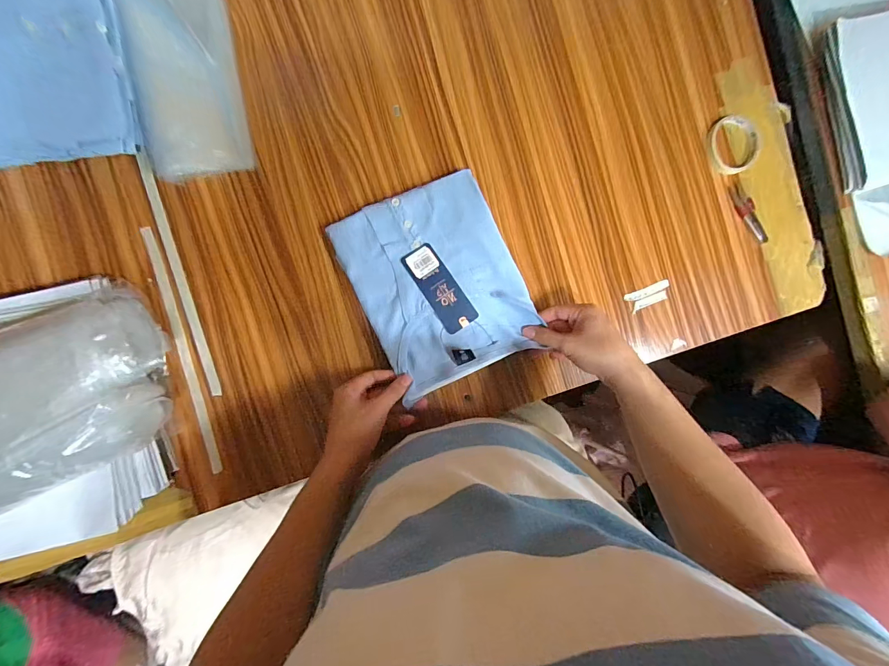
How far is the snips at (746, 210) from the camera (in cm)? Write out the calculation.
Endpoints: (734, 183), (762, 244)
Real size ≈ 10.5 cm
Apparent size = √((762 - 734)² + (244 - 183)²) = 67 px
Focal length ≈ 380 px
Distance = focal length × real size / apparent size = 380 × 10.5 / 67 = 59.6 cm
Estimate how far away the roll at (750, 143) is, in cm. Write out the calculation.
Endpoints: (733, 114), (733, 175)
Real size ≈ 9.3 cm
Apparent size = 175 - 114 = 61 px
Distance = focal length × real size / apparent size = 380 × 9.3 / 61 = 57.9 cm
